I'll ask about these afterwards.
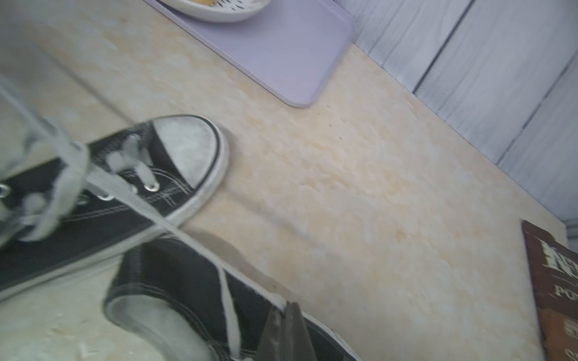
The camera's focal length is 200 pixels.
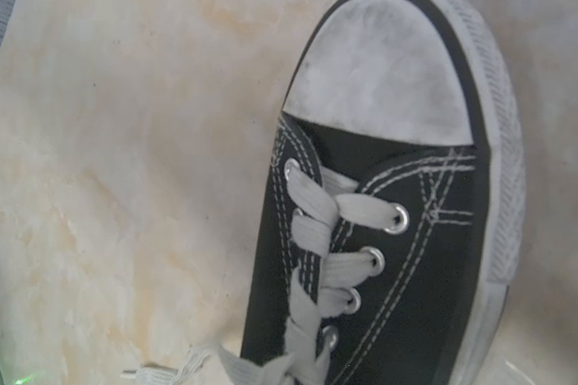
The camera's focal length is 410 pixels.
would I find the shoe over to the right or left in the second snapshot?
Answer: right
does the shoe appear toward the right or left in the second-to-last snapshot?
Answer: left
